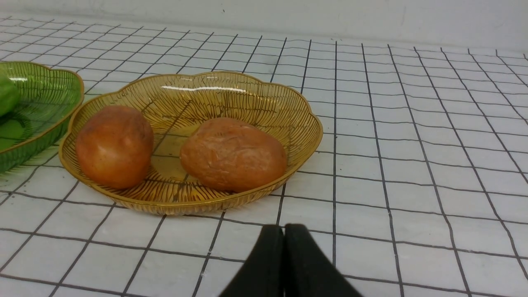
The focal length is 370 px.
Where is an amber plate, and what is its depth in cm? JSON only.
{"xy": [247, 99], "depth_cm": 46.3}
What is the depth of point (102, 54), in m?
0.625
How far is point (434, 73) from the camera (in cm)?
59.7
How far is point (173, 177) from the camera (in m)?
0.363
